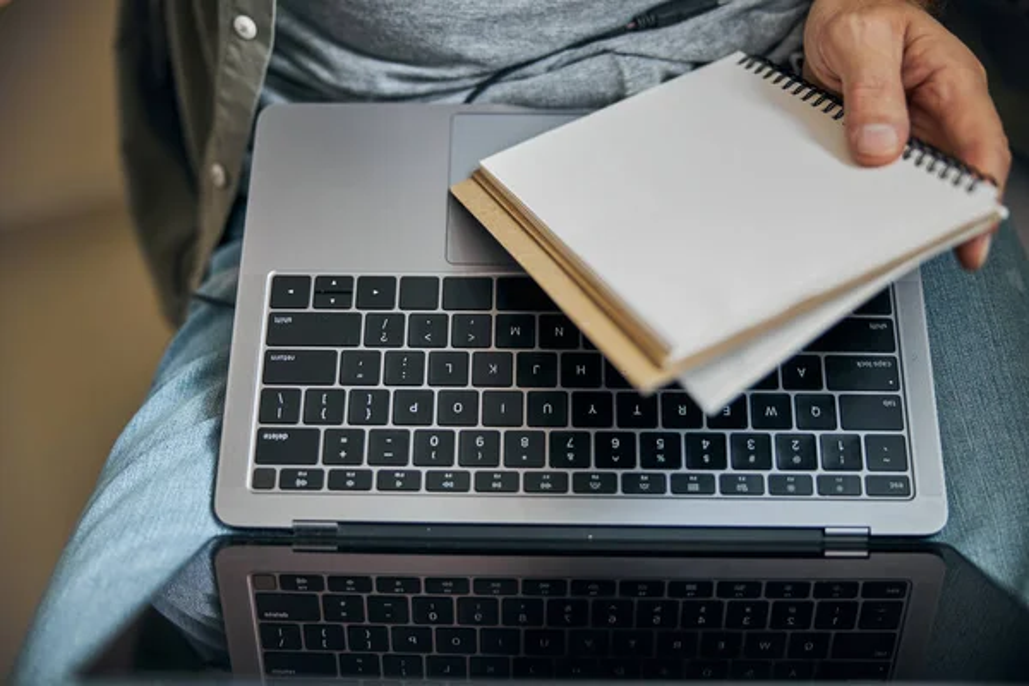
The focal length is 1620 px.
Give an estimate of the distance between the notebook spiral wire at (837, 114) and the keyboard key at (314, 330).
~23.8 centimetres
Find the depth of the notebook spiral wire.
The notebook spiral wire sits about 67.5 centimetres away.
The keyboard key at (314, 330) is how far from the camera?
About 68.6 centimetres.
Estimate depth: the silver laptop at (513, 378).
Roughly 67.3 centimetres.
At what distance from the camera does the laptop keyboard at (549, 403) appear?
Depth: 66.9 centimetres.
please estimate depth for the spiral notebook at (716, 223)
Looks like 63.9 centimetres.
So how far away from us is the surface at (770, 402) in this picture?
Maybe 66.9 centimetres.
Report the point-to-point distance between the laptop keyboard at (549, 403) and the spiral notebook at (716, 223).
The distance is about 10.2 centimetres.
